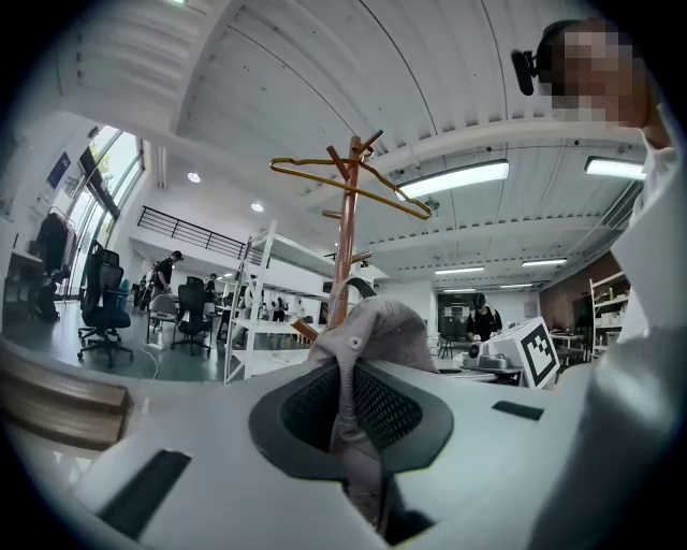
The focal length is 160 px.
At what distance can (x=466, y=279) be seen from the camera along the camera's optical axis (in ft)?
16.624

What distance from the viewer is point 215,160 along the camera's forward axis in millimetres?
1360

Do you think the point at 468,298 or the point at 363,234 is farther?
the point at 468,298

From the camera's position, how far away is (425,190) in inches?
59.67

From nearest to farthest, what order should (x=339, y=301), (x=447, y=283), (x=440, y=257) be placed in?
(x=339, y=301), (x=440, y=257), (x=447, y=283)

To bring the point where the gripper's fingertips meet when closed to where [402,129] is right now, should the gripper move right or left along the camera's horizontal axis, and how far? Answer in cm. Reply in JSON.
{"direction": "right", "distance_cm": 55.5}

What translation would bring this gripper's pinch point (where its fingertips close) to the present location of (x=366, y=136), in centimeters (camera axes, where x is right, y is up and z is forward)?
(22.1, 148.9, 124.8)

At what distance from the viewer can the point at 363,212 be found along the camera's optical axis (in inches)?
105.36

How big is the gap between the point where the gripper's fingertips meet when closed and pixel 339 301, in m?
0.187

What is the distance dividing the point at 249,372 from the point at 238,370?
0.872 ft

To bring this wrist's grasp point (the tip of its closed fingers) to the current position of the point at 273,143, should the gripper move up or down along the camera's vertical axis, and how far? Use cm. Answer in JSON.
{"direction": "up", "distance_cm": 157.5}

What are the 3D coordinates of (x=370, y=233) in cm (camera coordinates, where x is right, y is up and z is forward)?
(56.3, 91.3, 334.7)

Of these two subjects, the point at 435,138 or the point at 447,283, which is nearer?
the point at 435,138

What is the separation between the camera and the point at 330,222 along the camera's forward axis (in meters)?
2.937

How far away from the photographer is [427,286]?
5.259 meters

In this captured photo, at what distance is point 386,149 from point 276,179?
1547mm

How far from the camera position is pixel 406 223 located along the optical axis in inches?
111.52

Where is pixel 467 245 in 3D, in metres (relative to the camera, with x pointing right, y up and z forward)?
(2.774, 0.706, 3.122)

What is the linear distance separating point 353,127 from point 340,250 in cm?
170.4

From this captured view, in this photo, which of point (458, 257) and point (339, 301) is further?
point (458, 257)

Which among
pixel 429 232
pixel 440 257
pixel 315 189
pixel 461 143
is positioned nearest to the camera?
pixel 461 143

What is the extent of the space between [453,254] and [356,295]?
2.700 metres

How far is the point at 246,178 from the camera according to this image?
1719 millimetres

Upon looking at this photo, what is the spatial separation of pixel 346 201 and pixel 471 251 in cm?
436.0

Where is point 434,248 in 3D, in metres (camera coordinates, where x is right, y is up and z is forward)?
(2.124, 0.664, 3.530)

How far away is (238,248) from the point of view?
22.315ft

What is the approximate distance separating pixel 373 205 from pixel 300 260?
145.6 cm
